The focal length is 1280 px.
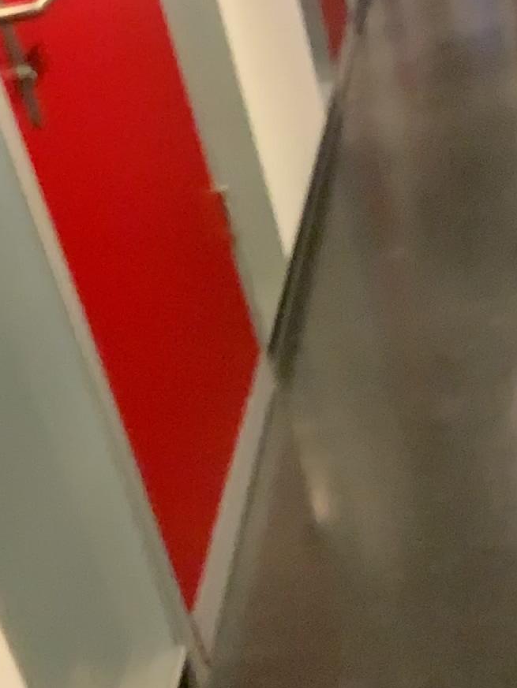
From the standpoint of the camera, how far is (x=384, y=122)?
4498mm

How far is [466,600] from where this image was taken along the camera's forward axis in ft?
6.82

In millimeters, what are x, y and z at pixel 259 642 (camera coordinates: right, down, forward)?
(2, 497, 2126)

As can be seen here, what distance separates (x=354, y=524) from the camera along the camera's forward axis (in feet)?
7.76

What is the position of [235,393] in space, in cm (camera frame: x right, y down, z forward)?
(-4, 10, 251)

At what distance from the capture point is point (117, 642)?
1919 mm

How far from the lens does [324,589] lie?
2.21 meters

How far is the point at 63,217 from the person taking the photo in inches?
75.0

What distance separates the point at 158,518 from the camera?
6.90 ft

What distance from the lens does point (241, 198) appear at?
9.94ft

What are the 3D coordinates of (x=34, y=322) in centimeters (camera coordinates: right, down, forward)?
(-30, -3, 174)

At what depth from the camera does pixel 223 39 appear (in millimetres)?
3056
